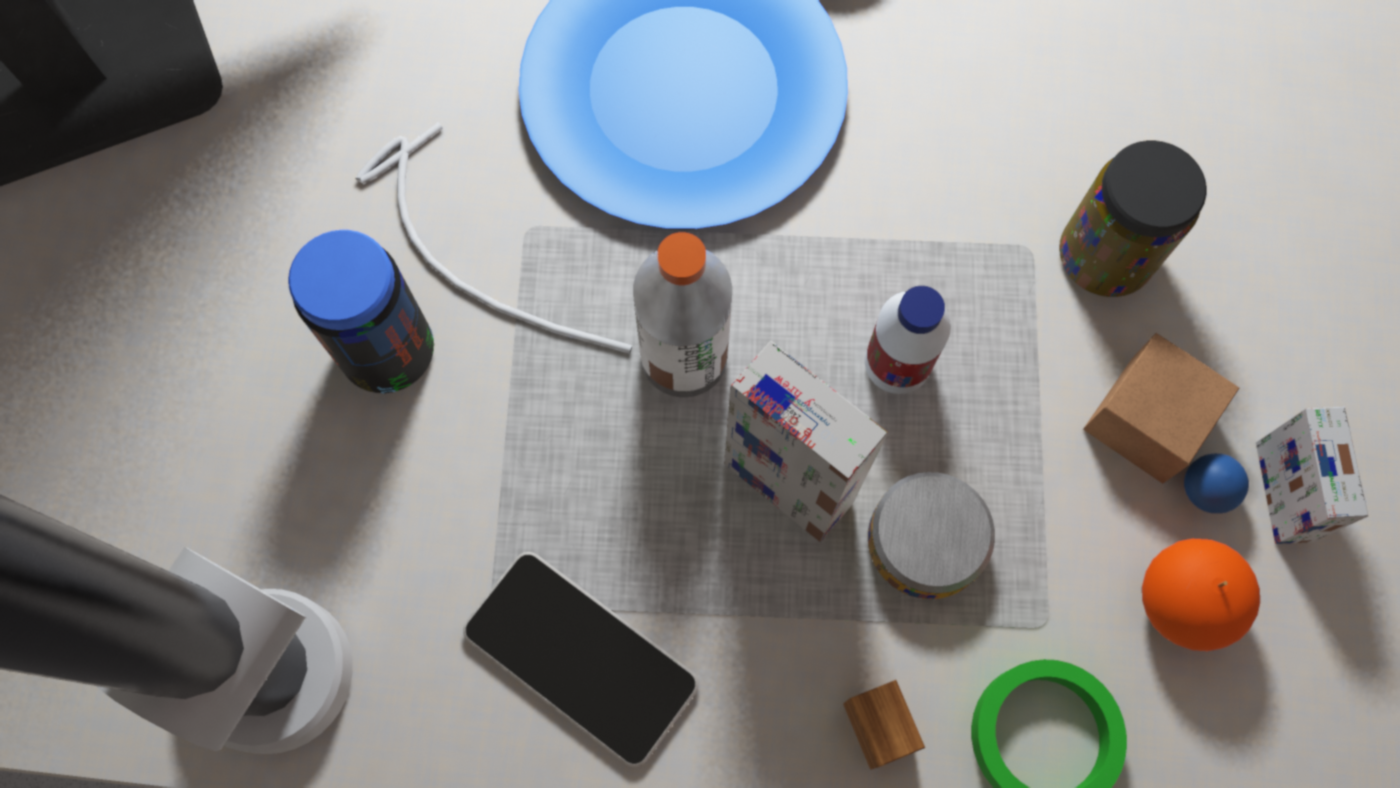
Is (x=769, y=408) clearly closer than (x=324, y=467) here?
Yes

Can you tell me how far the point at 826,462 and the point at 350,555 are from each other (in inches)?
14.56

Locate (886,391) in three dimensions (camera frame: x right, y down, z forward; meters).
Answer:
(0.138, -0.002, 0.968)

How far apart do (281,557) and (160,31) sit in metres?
0.447

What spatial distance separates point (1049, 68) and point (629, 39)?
1.115 ft

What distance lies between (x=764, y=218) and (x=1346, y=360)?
449mm

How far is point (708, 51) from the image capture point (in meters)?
1.053

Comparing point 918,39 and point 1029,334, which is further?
point 918,39

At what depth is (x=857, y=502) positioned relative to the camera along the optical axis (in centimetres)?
94.2

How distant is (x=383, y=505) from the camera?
941mm

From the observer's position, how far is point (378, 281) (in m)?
0.842

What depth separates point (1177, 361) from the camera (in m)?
0.920

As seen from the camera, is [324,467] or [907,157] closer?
[324,467]

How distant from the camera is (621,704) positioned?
88.9cm

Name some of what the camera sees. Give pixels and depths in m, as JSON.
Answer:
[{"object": "can", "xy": [931, 535], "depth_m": 0.899}]

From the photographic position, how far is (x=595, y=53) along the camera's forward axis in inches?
41.39

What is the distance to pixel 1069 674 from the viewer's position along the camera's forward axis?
2.894ft

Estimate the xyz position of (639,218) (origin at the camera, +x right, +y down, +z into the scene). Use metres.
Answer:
(-0.046, -0.133, 0.993)
